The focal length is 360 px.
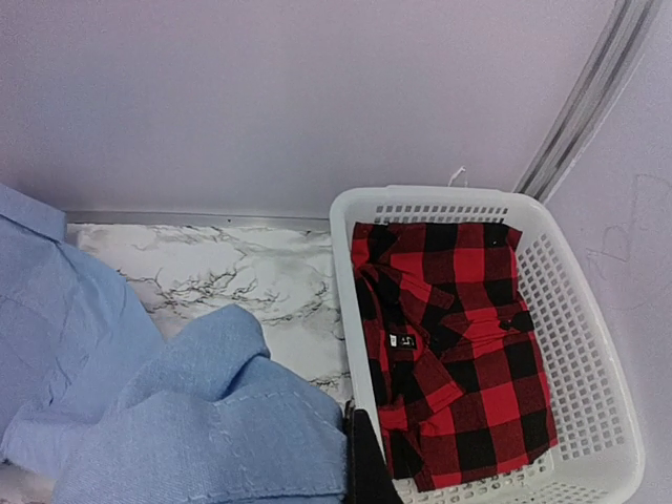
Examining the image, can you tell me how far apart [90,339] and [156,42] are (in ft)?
0.978

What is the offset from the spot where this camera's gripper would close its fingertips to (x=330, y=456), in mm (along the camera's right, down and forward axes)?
(0, -5, -20)

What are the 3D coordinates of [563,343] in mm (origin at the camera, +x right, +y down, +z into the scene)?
(255, 102, 324)

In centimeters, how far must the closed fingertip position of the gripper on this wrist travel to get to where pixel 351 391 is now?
25.9

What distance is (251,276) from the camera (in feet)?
1.315

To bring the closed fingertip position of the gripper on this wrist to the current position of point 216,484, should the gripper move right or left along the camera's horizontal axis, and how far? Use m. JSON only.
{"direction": "left", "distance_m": 0.024}

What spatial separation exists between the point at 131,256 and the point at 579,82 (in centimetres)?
55.5

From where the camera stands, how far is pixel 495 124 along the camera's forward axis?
358 mm

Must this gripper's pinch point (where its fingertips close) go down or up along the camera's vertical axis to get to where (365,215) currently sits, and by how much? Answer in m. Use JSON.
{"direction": "up", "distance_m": 0.085}

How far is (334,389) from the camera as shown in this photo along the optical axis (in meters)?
0.336

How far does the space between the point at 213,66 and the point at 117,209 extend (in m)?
0.257

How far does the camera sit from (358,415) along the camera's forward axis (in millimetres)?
90

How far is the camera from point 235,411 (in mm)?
81

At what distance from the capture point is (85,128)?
33.3cm

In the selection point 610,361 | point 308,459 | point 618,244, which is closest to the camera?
point 308,459

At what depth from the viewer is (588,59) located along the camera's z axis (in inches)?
10.93

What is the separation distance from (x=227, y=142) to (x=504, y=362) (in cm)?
37.5

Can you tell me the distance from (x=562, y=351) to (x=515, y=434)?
0.105m

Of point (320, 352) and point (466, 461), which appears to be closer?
point (466, 461)

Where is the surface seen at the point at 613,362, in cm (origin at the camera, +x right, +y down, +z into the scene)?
(27.8, 11.0, 26.3)

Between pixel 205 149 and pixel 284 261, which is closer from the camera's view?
pixel 205 149

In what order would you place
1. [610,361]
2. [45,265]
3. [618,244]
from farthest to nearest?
[45,265] > [618,244] > [610,361]

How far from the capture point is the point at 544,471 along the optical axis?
11.25 inches

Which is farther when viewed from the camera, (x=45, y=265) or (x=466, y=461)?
(x=45, y=265)

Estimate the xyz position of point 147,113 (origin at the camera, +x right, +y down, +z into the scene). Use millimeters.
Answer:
(-189, -142, 331)

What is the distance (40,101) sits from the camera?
0.961 feet

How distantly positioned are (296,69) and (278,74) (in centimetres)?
1.7
